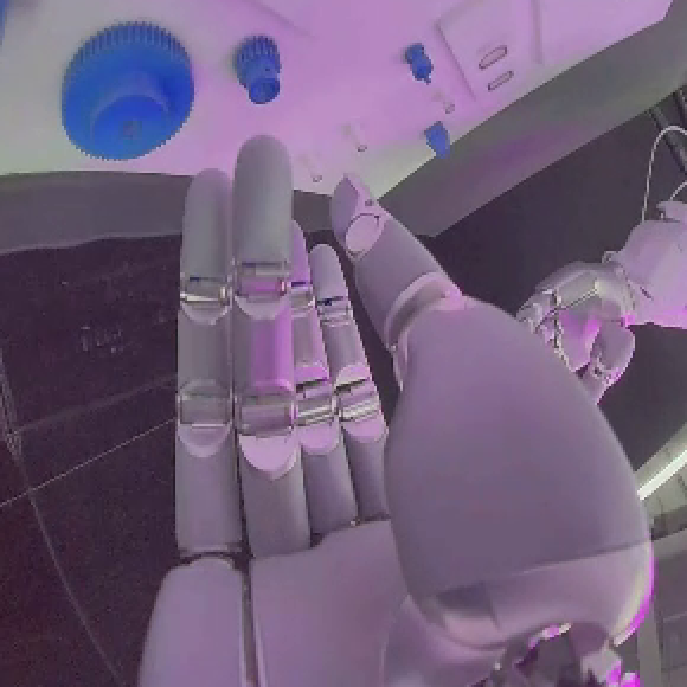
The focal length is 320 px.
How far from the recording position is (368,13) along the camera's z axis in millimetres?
130

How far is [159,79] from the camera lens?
0.353 feet

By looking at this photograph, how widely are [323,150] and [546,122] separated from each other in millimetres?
324

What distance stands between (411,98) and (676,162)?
738 millimetres

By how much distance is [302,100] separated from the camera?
0.178 m

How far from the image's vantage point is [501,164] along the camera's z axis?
446 mm

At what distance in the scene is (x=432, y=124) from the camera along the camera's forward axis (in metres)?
0.264

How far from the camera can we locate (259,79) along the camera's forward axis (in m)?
0.127

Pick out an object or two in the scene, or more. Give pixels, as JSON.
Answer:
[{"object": "blue gear", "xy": [126, 91]}]

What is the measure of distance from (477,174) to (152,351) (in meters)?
0.760

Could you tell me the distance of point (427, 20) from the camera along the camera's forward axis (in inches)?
5.69

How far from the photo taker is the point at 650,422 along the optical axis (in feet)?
2.812

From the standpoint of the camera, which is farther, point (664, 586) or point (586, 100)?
point (664, 586)

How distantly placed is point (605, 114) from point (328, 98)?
0.514 metres

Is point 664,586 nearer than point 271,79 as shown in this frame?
No

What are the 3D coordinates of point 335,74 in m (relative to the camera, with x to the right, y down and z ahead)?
(-0.011, -0.129, 0.167)

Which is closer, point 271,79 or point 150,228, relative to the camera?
point 271,79

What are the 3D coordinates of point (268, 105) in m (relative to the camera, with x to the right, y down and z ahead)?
(-0.049, -0.112, 0.171)
